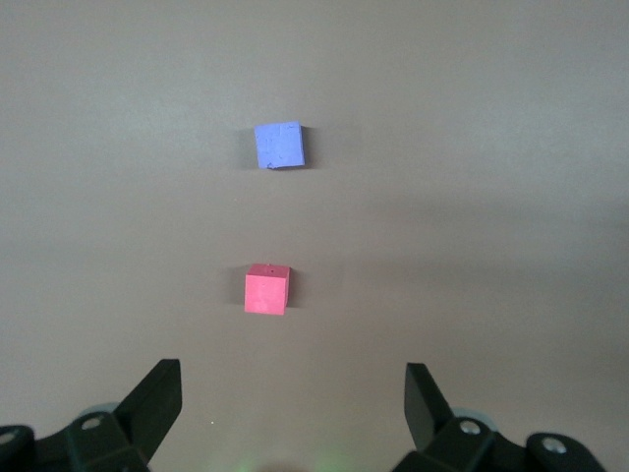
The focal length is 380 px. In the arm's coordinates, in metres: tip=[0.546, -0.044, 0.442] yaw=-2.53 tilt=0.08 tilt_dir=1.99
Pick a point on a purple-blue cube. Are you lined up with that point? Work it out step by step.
Purple-blue cube: at (279, 147)
Where the gripper would land: (315, 232)
Gap right in the image ≈ -0.046 m
Gap up in the image ≈ 0.128 m
Image right, in the arm's axes = (cos(yaw), sin(yaw)) = (cos(-2.53), sin(-2.53)) = (-0.819, -0.574)
Image up, in the arm's axes = (-sin(yaw), cos(yaw)) = (0.574, -0.819)
Move = gap right · image right + gap up · image up = -0.046 · (-0.819, -0.574) + 0.128 · (0.574, -0.819) = (0.111, -0.078) m
Target = tip + move = (0.546, -0.044) + (0.111, -0.078) = (0.657, -0.122) m
Length of the move = √(0.111² + (-0.078)²) = 0.136 m
Lined up (within 0.02 m)? 0.136 ≥ 0.02, so no
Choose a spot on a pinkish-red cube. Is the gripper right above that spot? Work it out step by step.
Pinkish-red cube: at (266, 289)
Where the gripper would land: (315, 232)
Gap right in the image ≈ -0.073 m
Gap up in the image ≈ -0.077 m
Image right, in the arm's axes = (cos(yaw), sin(yaw)) = (cos(-2.53), sin(-2.53)) = (-0.819, -0.574)
Image up, in the arm's axes = (-sin(yaw), cos(yaw)) = (0.574, -0.819)
Move = gap right · image right + gap up · image up = -0.073 · (-0.819, -0.574) + (-0.077) · (0.574, -0.819) = (0.016, 0.105) m
Target = tip + move = (0.546, -0.044) + (0.016, 0.105) = (0.562, 0.061) m
Length of the move = √(0.016² + 0.105²) = 0.106 m
Lined up (within 0.02 m)? 0.106 ≥ 0.02, so no
